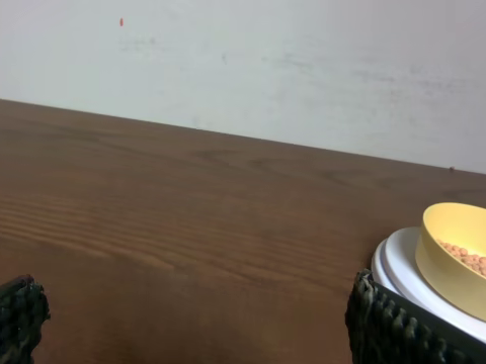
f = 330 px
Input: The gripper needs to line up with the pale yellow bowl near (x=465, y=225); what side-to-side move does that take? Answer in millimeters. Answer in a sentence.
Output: Measured sideways from the fingers, the position of the pale yellow bowl near (x=465, y=225) is 259 millimeters right.
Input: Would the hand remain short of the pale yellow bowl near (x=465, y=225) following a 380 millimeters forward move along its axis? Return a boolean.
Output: False
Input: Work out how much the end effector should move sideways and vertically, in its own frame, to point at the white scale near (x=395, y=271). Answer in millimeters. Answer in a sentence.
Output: In the gripper's own frame, pointing the fingers straight at the white scale near (x=395, y=271) calls for a shift of 182 millimeters right and 135 millimeters down.
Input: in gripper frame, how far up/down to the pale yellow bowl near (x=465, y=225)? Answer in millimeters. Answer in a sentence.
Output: The up/down move of the end effector in its own frame that lines it up with the pale yellow bowl near (x=465, y=225) is 105 millimeters down.
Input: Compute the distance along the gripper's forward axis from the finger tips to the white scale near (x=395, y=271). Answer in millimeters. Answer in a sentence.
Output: Along the gripper's pointing direction, the white scale near (x=395, y=271) lies ahead of the fingertips by 165 millimeters.
